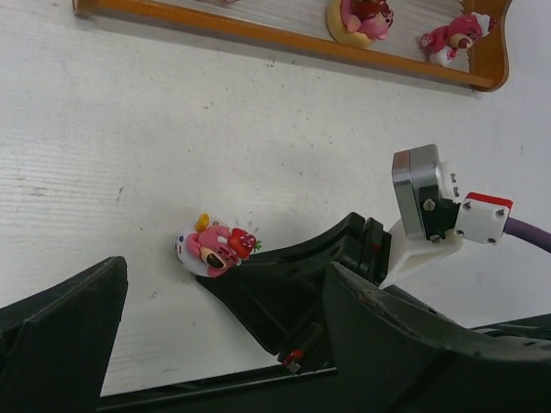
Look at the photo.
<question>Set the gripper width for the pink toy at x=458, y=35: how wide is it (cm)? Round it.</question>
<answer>Roughly 3 centimetres.</answer>
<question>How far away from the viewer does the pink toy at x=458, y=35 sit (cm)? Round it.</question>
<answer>Roughly 41 centimetres.</answer>
